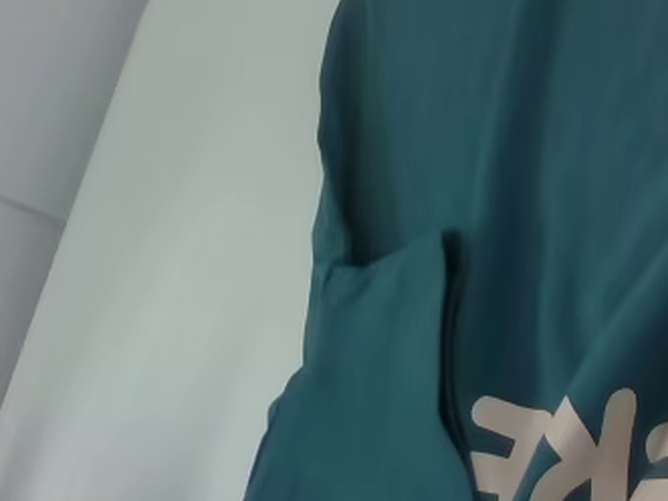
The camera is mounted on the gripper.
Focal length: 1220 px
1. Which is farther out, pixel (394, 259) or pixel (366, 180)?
Probably pixel (366, 180).
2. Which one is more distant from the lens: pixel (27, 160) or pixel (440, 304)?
I'd go with pixel (27, 160).
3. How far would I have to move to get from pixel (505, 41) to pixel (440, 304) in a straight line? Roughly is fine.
~5 inches
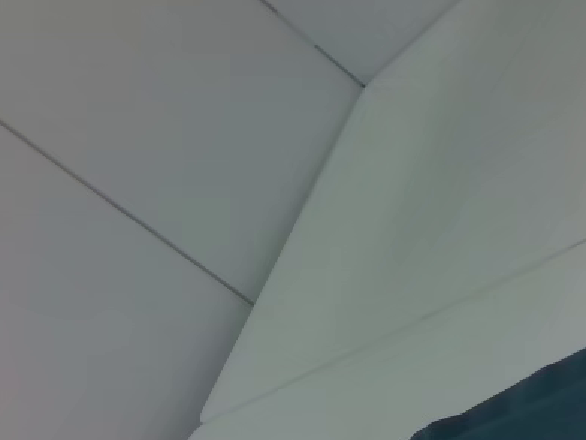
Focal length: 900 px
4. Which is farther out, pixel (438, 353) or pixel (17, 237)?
Probably pixel (17, 237).
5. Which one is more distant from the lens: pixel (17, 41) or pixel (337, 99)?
I'd go with pixel (337, 99).
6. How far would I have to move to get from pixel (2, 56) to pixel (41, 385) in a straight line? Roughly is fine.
~16 inches
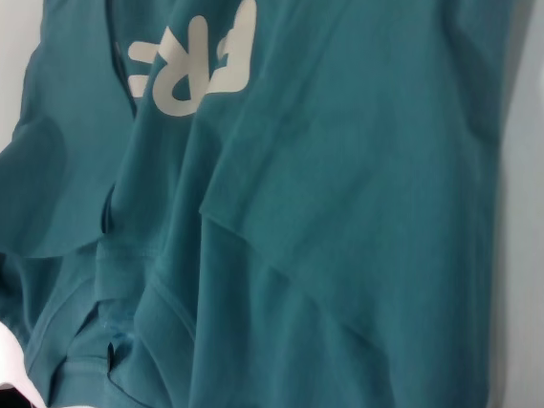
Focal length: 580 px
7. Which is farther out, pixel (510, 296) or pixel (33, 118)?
Probably pixel (33, 118).
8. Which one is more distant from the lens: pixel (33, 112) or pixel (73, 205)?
I'd go with pixel (33, 112).
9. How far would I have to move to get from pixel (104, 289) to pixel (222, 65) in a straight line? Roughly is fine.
~6 inches
